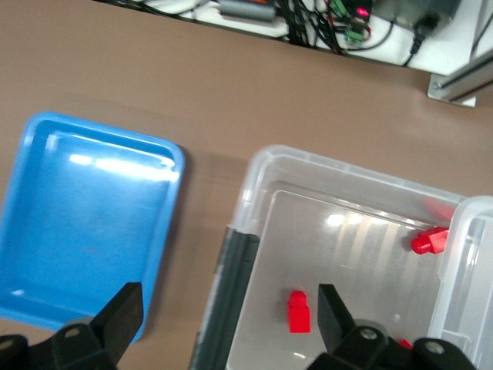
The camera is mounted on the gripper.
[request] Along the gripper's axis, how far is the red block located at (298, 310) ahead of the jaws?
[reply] ~26.5 centimeters
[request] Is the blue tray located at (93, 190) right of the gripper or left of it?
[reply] left
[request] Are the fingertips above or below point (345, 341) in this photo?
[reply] above
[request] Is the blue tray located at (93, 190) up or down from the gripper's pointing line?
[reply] up
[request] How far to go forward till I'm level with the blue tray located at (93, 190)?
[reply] ~33.1 centimeters
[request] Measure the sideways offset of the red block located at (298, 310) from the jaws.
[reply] 8.3 centimeters right
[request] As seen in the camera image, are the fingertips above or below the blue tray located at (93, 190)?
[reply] below
